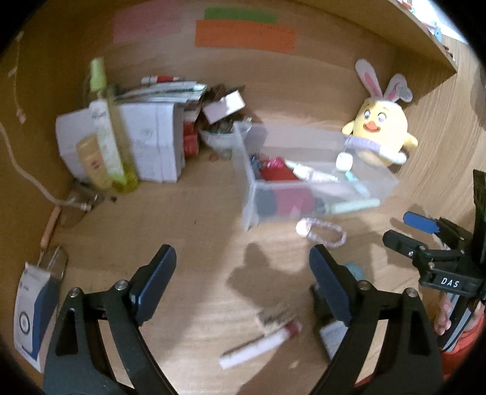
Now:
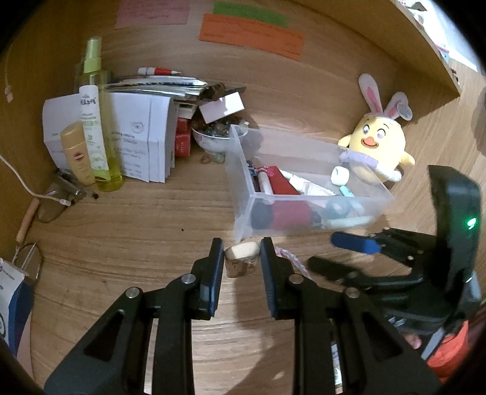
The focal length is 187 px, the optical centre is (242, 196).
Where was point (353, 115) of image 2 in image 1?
[354, 101]
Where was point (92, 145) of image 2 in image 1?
[107, 153]
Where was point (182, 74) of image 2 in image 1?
[183, 79]
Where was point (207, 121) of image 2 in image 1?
[211, 122]
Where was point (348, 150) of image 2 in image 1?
[351, 136]
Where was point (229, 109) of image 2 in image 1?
[231, 108]
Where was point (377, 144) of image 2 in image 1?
[379, 128]
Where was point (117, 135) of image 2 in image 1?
[129, 142]
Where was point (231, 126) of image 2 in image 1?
[234, 124]
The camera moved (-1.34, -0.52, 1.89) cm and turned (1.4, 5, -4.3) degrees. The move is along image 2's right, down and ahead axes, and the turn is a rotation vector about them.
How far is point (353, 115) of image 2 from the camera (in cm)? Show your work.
Match in image 1: (354, 101)
Lens distortion: too large to triangulate
Depth by eye ≈ 40.4 cm
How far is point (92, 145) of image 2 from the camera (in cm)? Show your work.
Match in image 1: (107, 153)
Lens distortion: too large to triangulate
Depth by eye ≈ 17.8 cm
